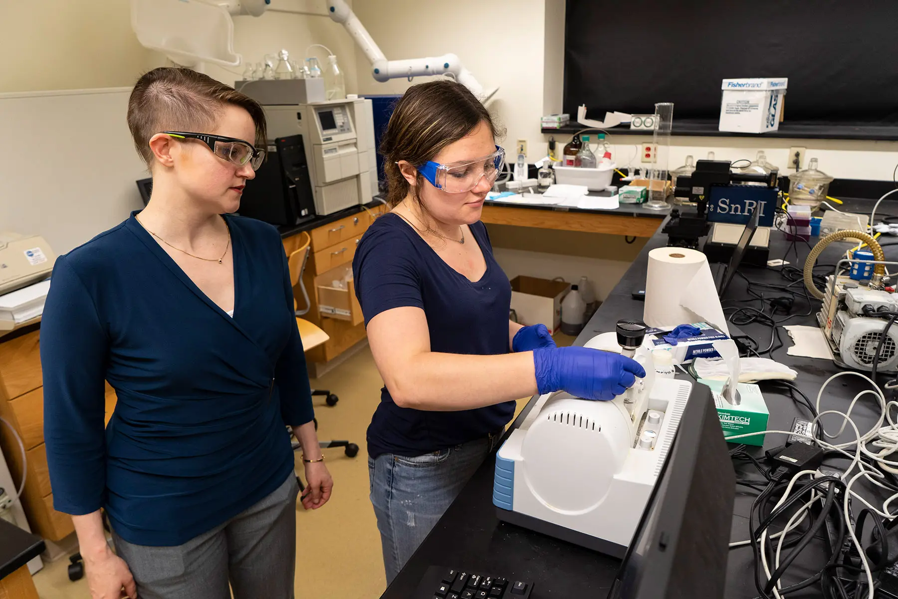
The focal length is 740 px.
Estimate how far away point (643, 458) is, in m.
0.988
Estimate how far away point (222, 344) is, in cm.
121.8
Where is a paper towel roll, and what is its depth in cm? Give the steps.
Pixel: (681, 290)
Edge pixels: (651, 250), (727, 334)
Apparent size = sqrt((727 - 651)^2 + (334 - 250)^2) = 113 px
Physical size ≈ 24.1 cm
Depth = focal length * physical size / apparent size = 740 * 24.1 / 113 = 157.8 cm
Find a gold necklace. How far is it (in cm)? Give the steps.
Pixel: (188, 252)
Edge pixels: (134, 218), (225, 253)
Apparent size = sqrt((225 - 134)^2 + (253 - 218)^2) = 97 px
Physical size ≈ 16.7 cm
Depth = focal length * physical size / apparent size = 740 * 16.7 / 97 = 127.4 cm
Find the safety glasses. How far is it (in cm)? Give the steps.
Pixel: (226, 147)
Edge pixels: (162, 131), (264, 159)
Apparent size = sqrt((264 - 162)^2 + (159 - 131)^2) = 106 px
Physical size ≈ 17.2 cm
Depth = focal length * physical size / apparent size = 740 * 17.2 / 106 = 120.1 cm
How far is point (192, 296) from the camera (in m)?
1.195
